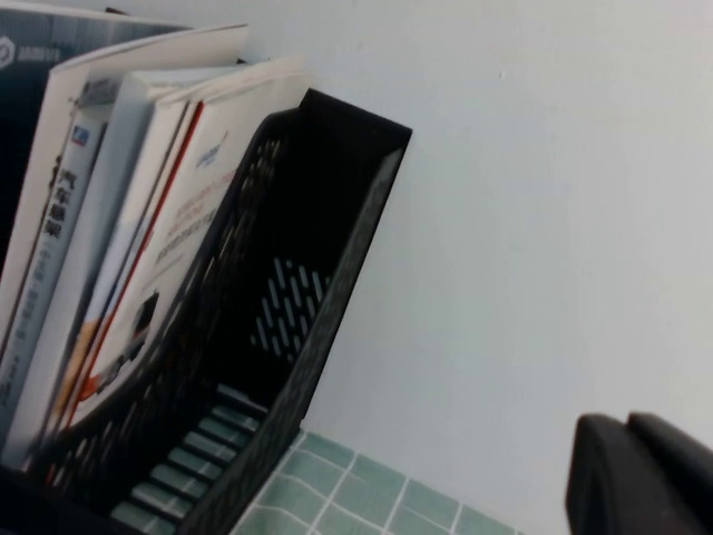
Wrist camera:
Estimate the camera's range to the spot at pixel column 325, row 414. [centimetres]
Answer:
60.6 cm.
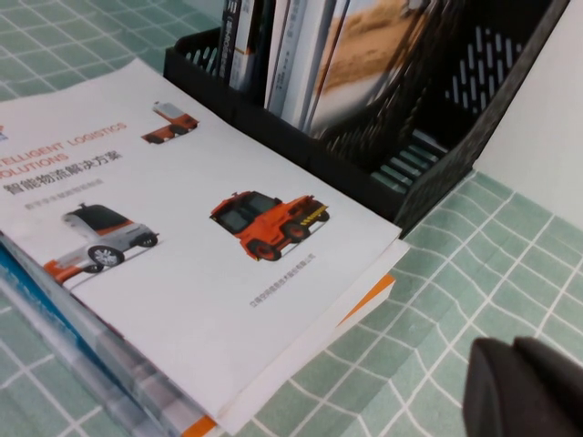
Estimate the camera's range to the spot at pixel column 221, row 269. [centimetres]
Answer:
36.2 cm.
